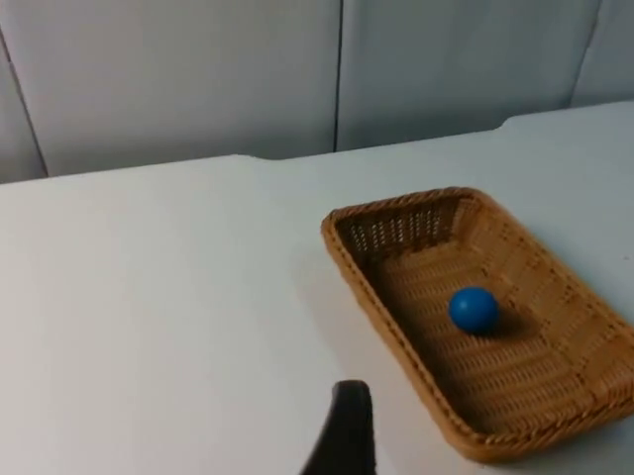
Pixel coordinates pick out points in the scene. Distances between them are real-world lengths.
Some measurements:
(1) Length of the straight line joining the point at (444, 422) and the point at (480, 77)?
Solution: 63.0 centimeters
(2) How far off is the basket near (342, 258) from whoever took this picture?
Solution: 57.0 centimeters
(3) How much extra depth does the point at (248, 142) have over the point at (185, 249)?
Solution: 20.0 centimeters
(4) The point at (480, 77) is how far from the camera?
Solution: 91.8 centimeters
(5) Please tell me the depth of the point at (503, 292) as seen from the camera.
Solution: 61.9 centimeters
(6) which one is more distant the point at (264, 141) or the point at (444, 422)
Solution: the point at (264, 141)
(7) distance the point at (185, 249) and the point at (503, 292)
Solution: 34.2 centimeters
